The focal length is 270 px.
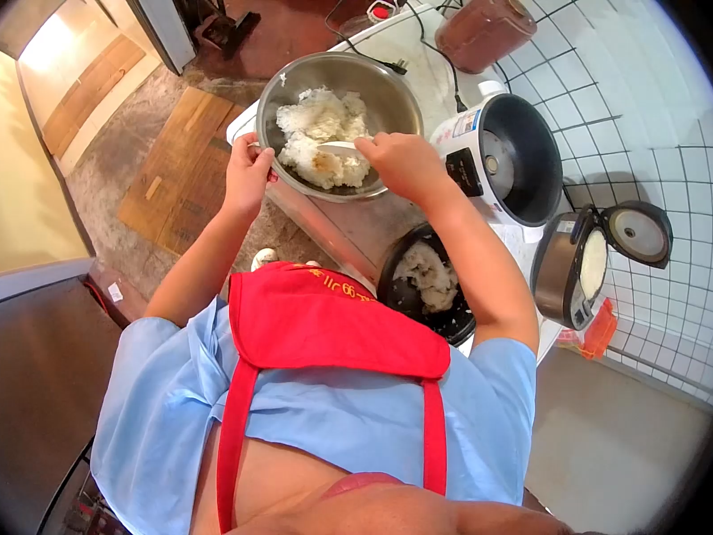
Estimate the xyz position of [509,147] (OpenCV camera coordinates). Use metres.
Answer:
(0.321, -0.245, 0.462)

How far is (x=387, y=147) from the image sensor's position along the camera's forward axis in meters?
0.314

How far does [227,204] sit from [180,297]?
136 mm

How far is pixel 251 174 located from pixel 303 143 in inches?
5.00

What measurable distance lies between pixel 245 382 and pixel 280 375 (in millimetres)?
31

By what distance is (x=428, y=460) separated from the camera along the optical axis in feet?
0.538

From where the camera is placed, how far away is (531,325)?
0.931ft

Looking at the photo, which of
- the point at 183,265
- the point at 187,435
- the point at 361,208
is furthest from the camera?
the point at 361,208

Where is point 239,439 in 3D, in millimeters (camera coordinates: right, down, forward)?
(-77, 117, 146)

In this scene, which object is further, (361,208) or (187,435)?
(361,208)

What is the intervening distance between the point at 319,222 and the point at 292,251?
808 millimetres

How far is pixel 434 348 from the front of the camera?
0.858ft

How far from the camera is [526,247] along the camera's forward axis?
2.047 ft

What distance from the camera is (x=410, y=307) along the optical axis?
0.568m

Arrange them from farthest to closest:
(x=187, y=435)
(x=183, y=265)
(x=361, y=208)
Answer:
(x=361, y=208) > (x=183, y=265) > (x=187, y=435)

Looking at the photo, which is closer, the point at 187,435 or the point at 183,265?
the point at 187,435

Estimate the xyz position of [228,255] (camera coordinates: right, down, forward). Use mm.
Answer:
(-167, -16, 329)

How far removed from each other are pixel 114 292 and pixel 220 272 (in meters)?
1.242

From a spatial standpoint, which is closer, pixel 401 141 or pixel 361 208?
pixel 401 141

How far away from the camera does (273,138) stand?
1.473 feet

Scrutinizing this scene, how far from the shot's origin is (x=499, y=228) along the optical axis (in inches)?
23.12

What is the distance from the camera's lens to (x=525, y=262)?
62.8 cm

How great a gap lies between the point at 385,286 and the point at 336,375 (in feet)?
0.739
